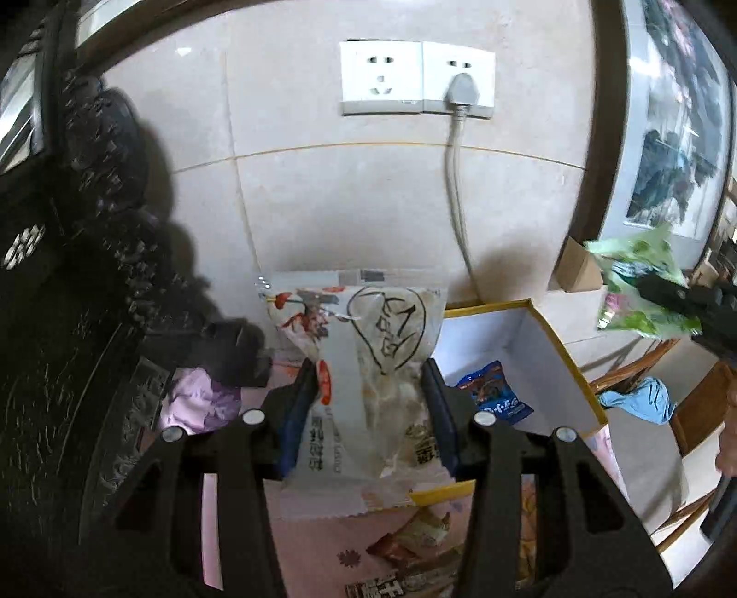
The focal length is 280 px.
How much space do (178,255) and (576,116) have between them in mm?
597

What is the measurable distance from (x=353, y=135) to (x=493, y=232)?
0.740 feet

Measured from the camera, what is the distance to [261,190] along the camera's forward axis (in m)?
0.308

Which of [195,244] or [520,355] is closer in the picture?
[195,244]

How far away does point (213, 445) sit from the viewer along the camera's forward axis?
2.55 inches

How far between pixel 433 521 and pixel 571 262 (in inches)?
16.54

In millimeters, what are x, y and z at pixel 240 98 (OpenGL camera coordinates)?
(-140, 214, -234)

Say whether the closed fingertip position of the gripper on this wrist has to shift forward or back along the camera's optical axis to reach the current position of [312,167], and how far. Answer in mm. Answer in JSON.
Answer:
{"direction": "forward", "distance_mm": 166}

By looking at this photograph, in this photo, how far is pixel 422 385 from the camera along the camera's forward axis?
10.7cm

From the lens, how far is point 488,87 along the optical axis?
233 millimetres

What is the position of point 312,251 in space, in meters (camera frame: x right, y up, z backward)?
(-0.074, 0.055, -0.366)

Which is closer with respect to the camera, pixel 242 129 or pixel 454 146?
pixel 242 129

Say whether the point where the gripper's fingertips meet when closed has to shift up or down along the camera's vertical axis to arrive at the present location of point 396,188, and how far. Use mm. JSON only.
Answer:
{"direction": "up", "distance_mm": 159}

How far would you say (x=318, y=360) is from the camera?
0.102 metres

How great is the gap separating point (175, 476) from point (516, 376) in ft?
1.526

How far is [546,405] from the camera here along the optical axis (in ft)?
1.065

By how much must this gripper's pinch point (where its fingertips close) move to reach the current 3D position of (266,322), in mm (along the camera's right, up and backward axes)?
(-166, -13, -313)

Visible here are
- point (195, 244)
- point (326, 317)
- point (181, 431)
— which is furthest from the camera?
point (195, 244)

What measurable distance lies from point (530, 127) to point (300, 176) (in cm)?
29.1

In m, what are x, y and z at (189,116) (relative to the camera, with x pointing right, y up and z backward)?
(-0.210, 0.208, -0.235)

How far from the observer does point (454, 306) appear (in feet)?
1.449

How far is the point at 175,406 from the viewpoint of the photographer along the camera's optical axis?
359mm

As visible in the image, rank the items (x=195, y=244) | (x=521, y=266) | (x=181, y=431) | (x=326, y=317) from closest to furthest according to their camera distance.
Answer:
(x=181, y=431) → (x=326, y=317) → (x=195, y=244) → (x=521, y=266)

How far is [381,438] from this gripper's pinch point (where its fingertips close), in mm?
40

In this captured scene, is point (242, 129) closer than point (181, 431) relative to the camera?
No

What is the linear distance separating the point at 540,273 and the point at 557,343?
14.2 cm

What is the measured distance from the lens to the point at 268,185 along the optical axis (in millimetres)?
305
